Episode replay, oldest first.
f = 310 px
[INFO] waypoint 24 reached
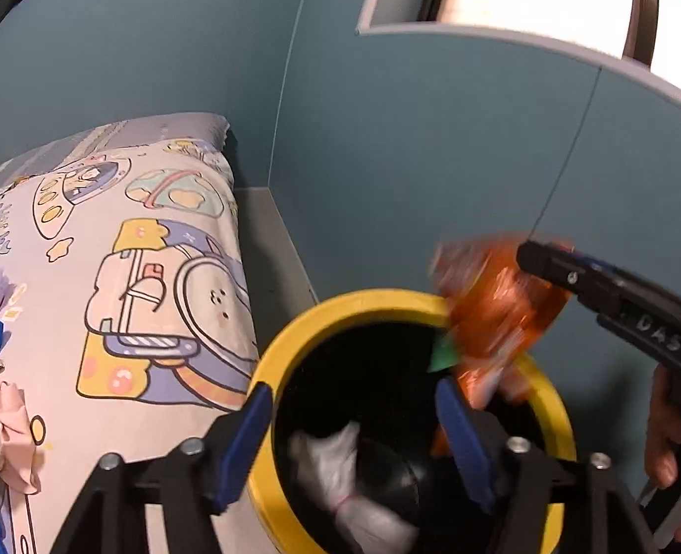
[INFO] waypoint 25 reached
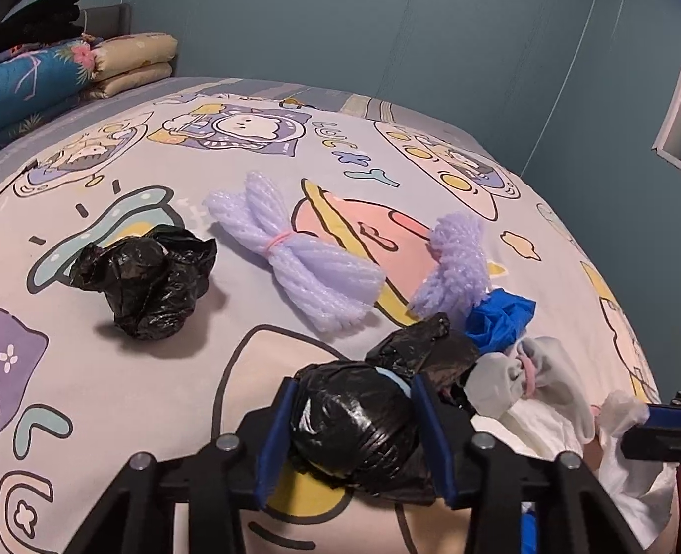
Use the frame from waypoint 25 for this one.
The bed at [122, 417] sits 0.11 m from the camera.
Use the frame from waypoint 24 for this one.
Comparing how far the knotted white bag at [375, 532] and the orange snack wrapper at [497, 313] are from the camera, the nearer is the orange snack wrapper.
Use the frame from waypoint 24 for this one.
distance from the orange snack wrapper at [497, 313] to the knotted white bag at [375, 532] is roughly 0.21 m
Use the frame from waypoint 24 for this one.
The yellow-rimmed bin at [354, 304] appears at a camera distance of 0.26 m.
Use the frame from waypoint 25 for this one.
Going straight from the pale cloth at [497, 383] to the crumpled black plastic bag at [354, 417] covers 0.09 m.
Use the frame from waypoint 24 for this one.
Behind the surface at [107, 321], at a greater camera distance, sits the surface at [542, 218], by 0.09 m.
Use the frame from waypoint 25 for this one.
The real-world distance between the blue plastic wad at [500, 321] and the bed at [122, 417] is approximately 0.21 m.
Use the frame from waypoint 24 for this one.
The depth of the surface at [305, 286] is 1.09 m.
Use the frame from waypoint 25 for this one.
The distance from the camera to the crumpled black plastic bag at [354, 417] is 0.10 m.
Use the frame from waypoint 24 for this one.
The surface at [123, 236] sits 0.30 m from the camera.
